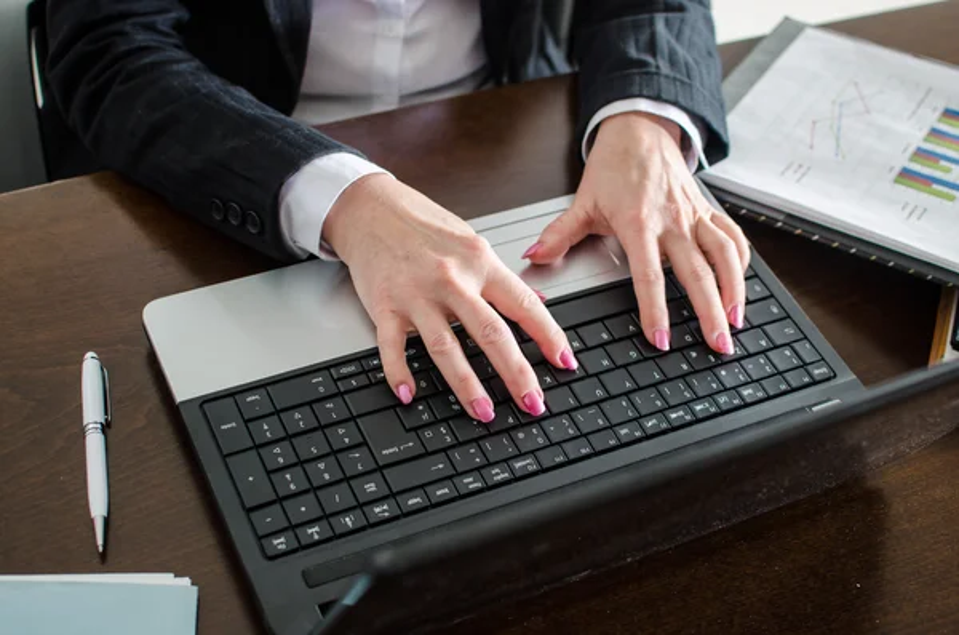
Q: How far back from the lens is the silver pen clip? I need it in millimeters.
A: 1010 millimetres.
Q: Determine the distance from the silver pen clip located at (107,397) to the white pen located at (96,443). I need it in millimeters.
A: 43 millimetres.
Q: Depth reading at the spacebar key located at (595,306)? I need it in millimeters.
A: 1071 millimetres.
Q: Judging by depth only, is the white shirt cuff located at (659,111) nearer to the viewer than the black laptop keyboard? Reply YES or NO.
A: NO.
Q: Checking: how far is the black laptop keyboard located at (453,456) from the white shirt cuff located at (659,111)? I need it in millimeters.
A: 368 millimetres.
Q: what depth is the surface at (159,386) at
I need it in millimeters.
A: 1018 millimetres.
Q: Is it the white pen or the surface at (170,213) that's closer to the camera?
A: The white pen.
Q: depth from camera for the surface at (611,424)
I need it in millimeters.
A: 987 millimetres.
